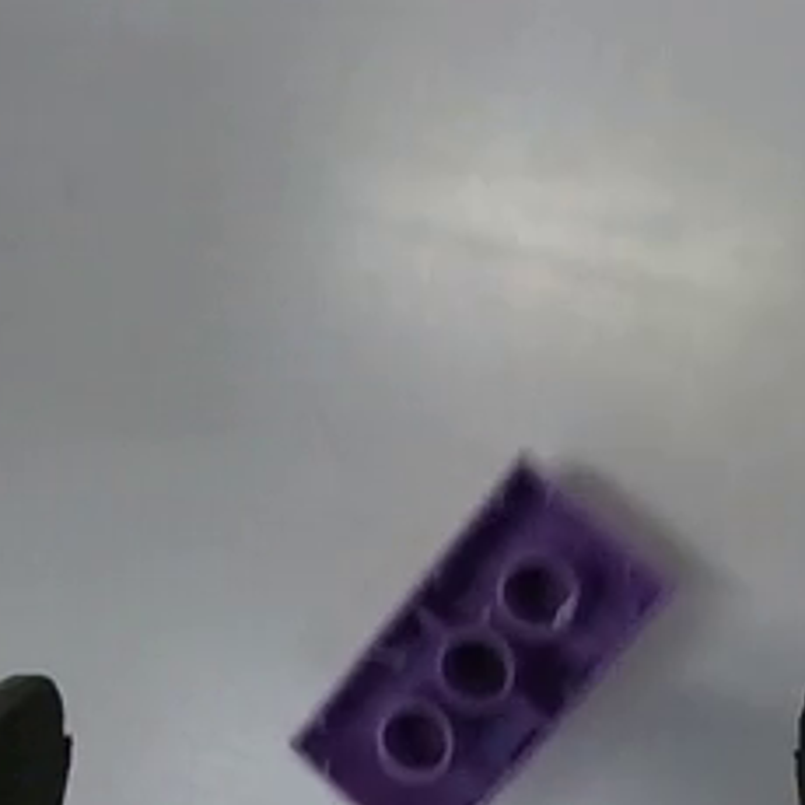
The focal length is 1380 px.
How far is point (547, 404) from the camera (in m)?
0.233
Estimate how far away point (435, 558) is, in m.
0.242
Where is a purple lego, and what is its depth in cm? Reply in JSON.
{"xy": [537, 600], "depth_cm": 21.8}
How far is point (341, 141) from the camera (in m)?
0.239
